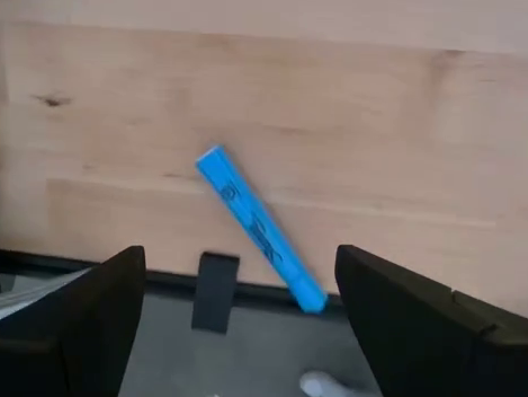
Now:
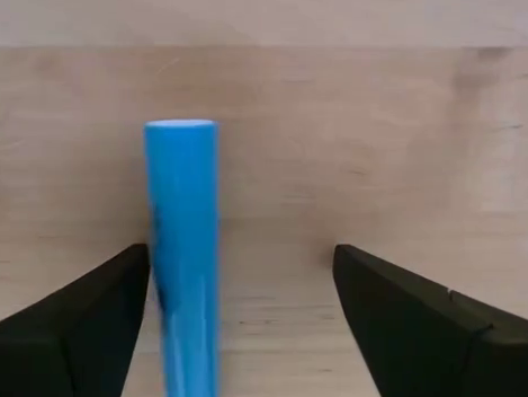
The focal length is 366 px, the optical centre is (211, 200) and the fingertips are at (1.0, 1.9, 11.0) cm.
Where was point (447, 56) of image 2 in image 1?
[427, 53]
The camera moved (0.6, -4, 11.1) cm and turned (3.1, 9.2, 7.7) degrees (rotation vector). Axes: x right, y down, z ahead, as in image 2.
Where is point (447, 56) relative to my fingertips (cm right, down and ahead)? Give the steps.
Match in image 1: (427, 53)
Lens distortion: small
With the camera's turn undone = (427, 53) rotated by (-3.1, -9.2, -7.7) degrees = (333, 64)
Parallax in x = 333 - 447 = -114 px
Pixels from centre = 333 - 211 = 122 px
Depth = (focal length × move right - pixels from centre × move ahead) / parallax = (366 × 0.6 - 122 × 11.1) / (-114) = (219.6 - 1354.2) / (-114) = -1134.6 / (-114) = 10.0 cm
Right of the camera = (x - centre x) × depth / focal length = (447 - 211) × 10.0 / 366 = 6.4 cm
Down from the camera = (y - centre y) × depth / focal length = (56 - 200) × 10.0 / 366 = -3.9 cm
Offset = (right, down, depth) - fingertips = (6.4, -3.9, 10.0) - (1.0, 1.9, 11.0) = (5.4, -5.8, -1.0) cm
Is that point where the fingertips would close? no
